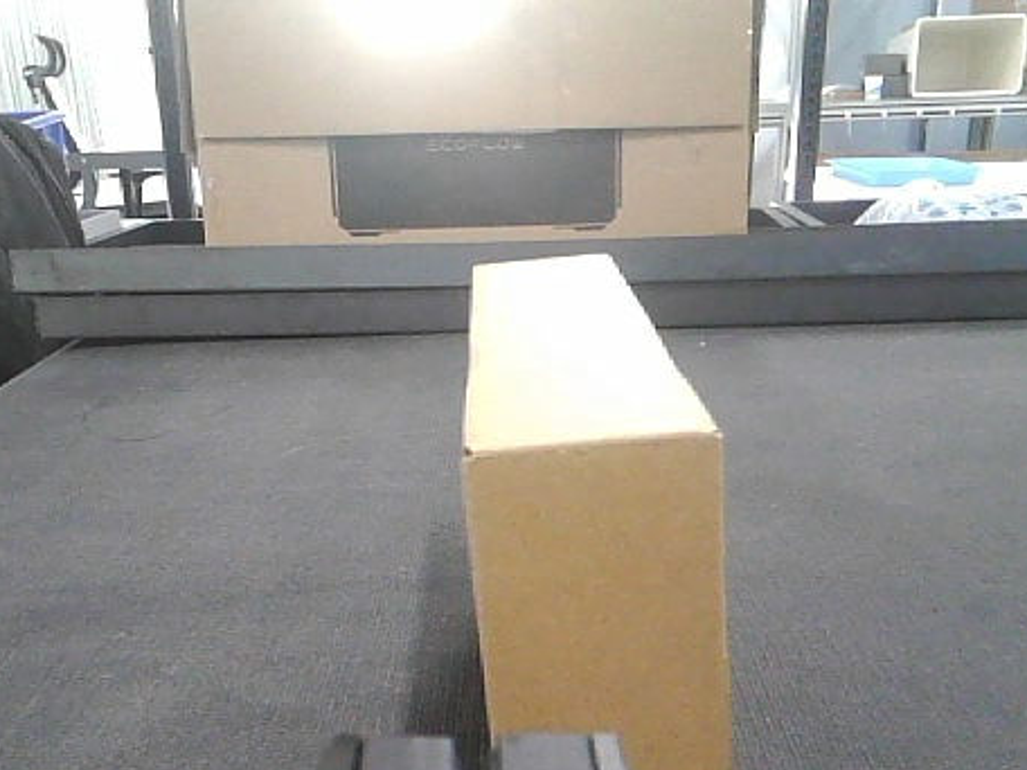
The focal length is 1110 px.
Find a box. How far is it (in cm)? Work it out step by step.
Pixel: (593, 444)
Endpoints: (477, 596), (724, 589)
Size in the image = √((724 − 477)² + (596 − 589)²) = 247 px
Real size ≈ 5.3 cm
Depth = focal length × real size ÷ size in the image = 1110 × 5.3 ÷ 247 = 23.8 cm
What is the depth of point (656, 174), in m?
0.931
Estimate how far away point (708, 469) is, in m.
0.225
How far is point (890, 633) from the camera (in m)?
0.453
